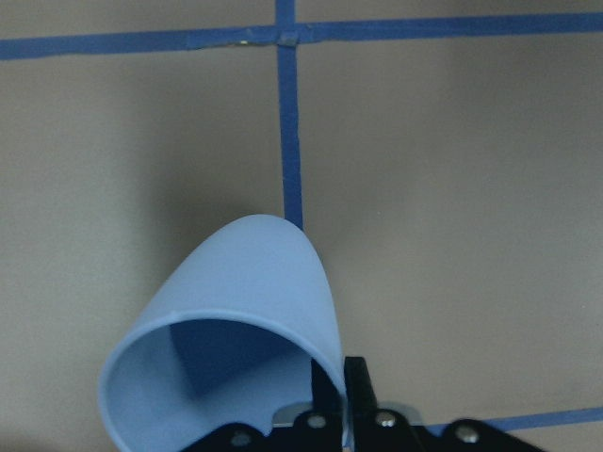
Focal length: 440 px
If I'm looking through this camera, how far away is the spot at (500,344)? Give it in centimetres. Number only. 26.7
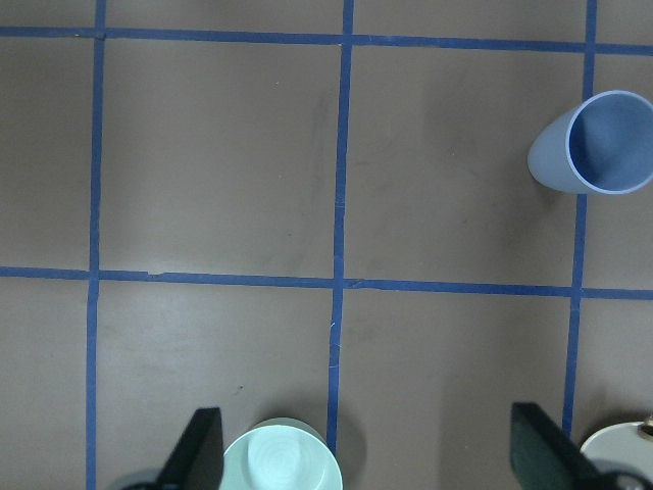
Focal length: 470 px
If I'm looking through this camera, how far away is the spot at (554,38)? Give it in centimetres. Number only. 46.0
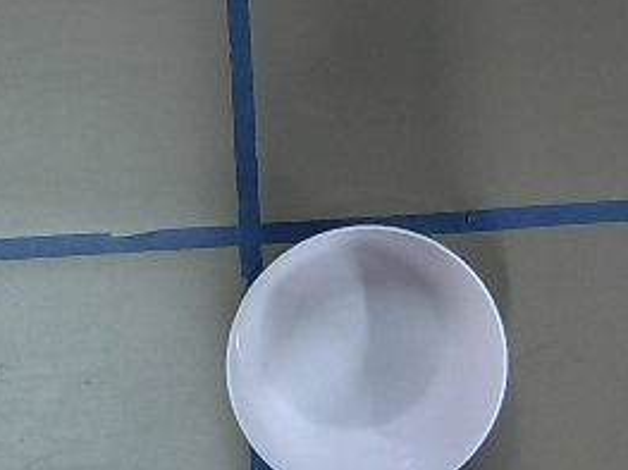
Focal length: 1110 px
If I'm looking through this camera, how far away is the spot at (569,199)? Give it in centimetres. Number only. 52.8
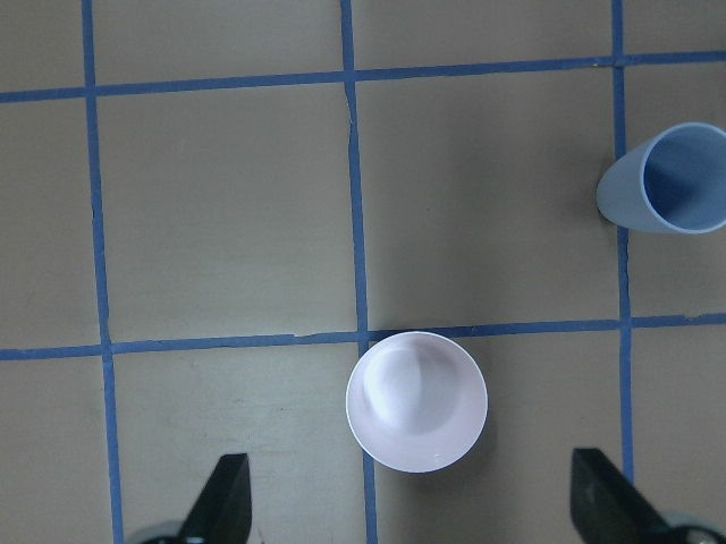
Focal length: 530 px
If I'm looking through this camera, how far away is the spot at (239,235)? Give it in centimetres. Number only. 48.9
